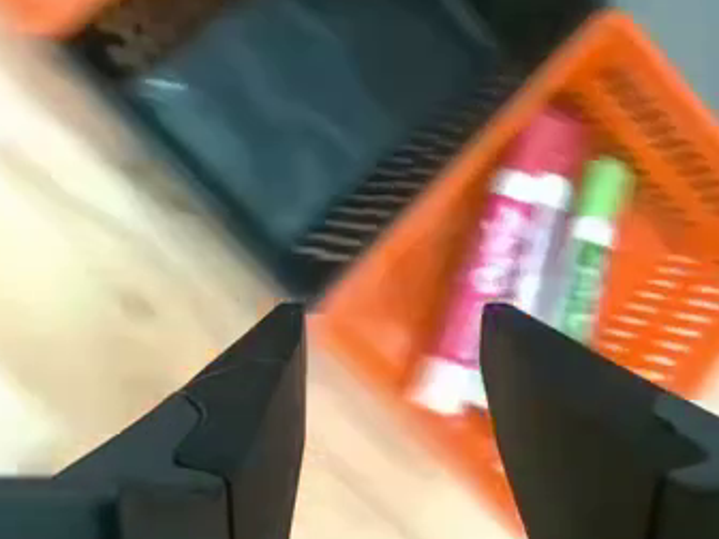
From the camera's view, if the gripper moved a little rightward, would the space between it and the green marker at pixel (608, 180) get smaller or larger? Answer: smaller
If only the left half of the picture were blacked out, would the green marker at pixel (608, 180) be mostly blacked out too? Answer: no
